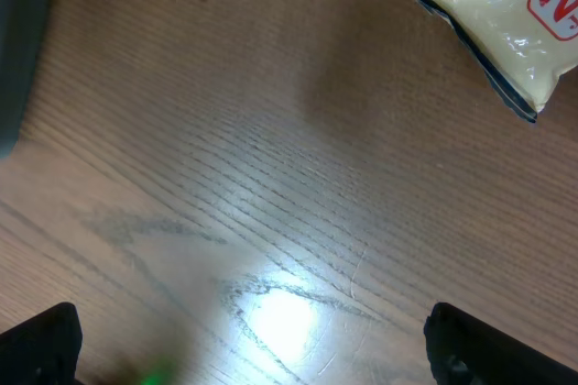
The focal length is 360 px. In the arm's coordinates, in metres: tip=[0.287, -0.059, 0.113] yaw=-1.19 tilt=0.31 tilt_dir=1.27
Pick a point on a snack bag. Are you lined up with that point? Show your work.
Snack bag: at (529, 37)
Spot straight below the gripper: (297, 203)
Offset right in the picture ≈ 0.087 m
Offset up in the picture ≈ 0.082 m
Picture right, in the arm's axes = (cos(yaw), sin(yaw)) = (cos(-1.19), sin(-1.19)) = (0.372, -0.928)
Picture up, in the arm's axes = (-sin(yaw), cos(yaw)) = (0.928, 0.372)
Move = offset right × picture right + offset up × picture up = 0.087 × (0.372, -0.928) + 0.082 × (0.928, 0.372) = (0.108, -0.050) m
Goal = tip + move = (0.287, -0.059) + (0.108, -0.050) = (0.395, -0.109) m
Distance to move = √(0.108² + (-0.050)²) = 0.119 m
Lined up (within 0.02 m)? 0.119 ≥ 0.02, so no
